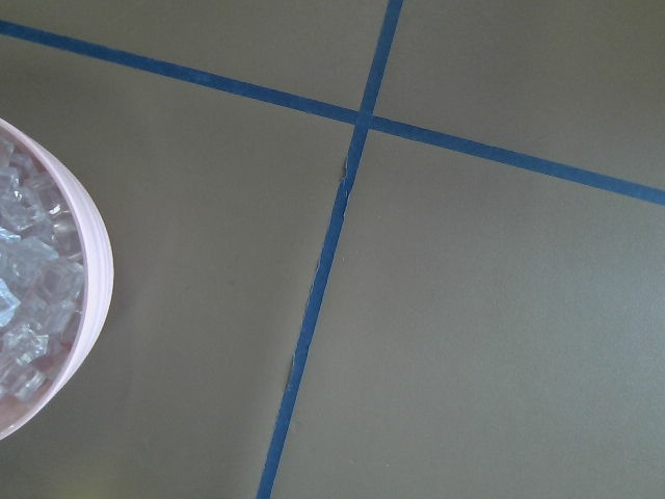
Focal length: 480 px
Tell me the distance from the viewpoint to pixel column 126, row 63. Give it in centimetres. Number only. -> 35.1
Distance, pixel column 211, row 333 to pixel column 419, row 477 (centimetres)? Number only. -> 18.7
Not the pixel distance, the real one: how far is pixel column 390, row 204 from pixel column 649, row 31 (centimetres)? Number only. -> 22.4
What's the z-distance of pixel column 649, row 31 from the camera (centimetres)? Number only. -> 34.4
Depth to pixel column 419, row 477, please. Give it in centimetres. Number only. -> 35.6
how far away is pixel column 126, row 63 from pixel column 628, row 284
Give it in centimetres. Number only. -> 40.0
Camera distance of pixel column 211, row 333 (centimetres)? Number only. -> 35.6
